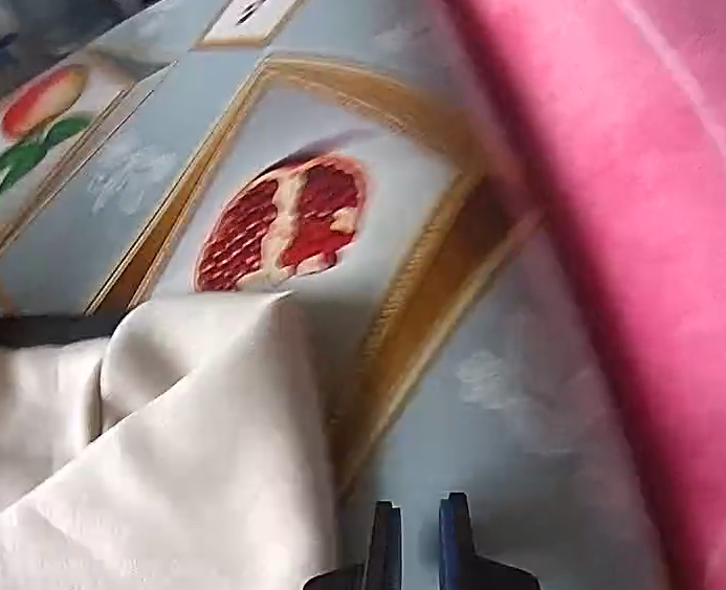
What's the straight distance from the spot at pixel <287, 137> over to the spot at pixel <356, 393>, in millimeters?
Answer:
about 102 millimeters
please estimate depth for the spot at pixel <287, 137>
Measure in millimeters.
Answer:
about 214 millimeters
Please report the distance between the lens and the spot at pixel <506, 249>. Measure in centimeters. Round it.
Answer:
about 16 centimeters
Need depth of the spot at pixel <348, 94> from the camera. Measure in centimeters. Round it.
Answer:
about 21 centimeters
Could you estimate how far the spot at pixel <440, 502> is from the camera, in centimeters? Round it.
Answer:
about 12 centimeters
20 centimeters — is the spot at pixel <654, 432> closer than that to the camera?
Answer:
yes
